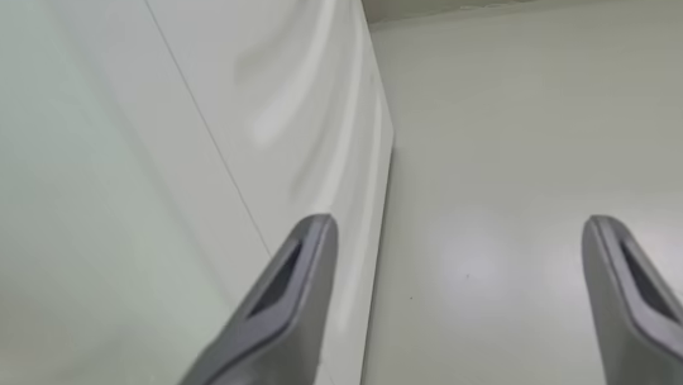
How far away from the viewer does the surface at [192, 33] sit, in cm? 30.8
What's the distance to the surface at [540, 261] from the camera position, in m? 0.585
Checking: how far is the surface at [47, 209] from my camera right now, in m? 0.290
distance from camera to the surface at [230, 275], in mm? 323
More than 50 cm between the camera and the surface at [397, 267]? yes
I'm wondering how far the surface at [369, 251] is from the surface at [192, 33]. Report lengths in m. 0.335
